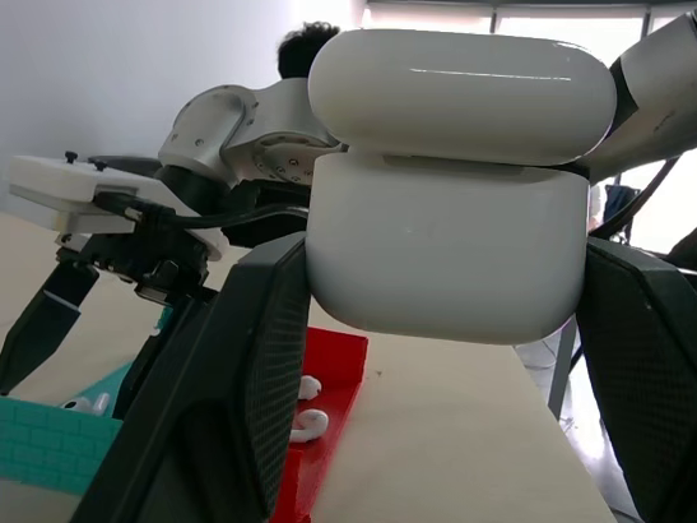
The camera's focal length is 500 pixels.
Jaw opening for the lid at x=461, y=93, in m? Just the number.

0.020

